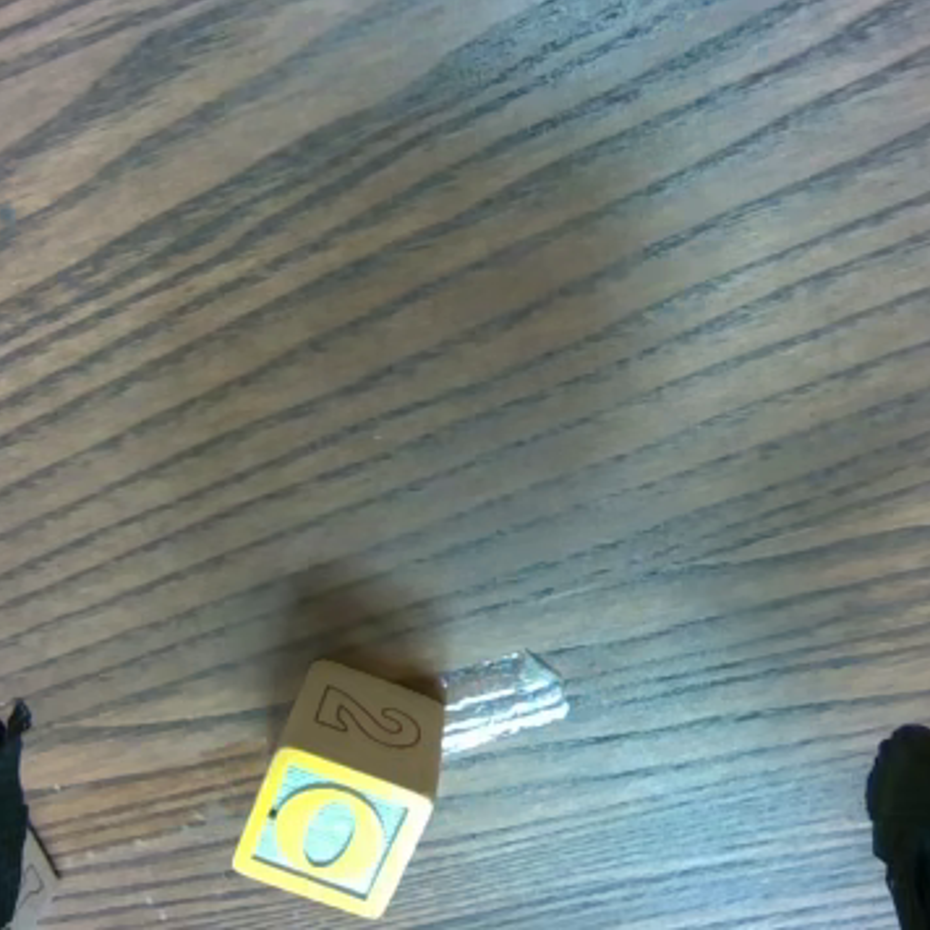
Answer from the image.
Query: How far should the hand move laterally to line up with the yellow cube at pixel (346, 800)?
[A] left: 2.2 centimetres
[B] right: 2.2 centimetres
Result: A
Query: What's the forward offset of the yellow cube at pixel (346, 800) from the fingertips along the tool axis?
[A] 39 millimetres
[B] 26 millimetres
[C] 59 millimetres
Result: A
